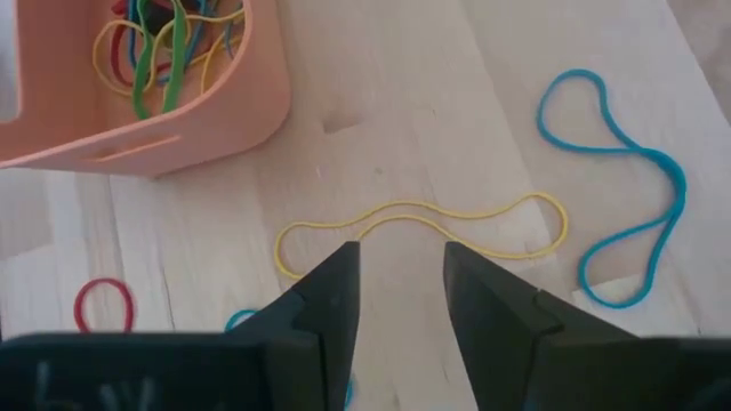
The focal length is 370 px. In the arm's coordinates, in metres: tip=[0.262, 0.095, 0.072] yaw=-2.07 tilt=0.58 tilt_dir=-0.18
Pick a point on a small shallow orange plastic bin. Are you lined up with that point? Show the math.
Small shallow orange plastic bin: pixel (89, 123)
Spot straight below the gripper: (418, 271)
Error right in the image ~ -0.186 m
Error up in the image ~ 0.084 m
Image right, in the arm's axes = (cos(yaw), sin(yaw)) = (cos(-2.07), sin(-2.07)) = (-0.479, -0.878)
Image up, in the arm's axes = (-sin(yaw), cos(yaw)) = (0.878, -0.479)
Move = error right * image right + error up * image up = -0.186 * (-0.479, -0.878) + 0.084 * (0.878, -0.479) = (0.163, 0.123) m
Target = tip + move = (0.262, 0.095) + (0.163, 0.123) = (0.425, 0.218) m
Length of the move = sqrt(0.163**2 + 0.123**2) = 0.204 m
Lined up (within 0.02 m)? 0.204 >= 0.02, so no
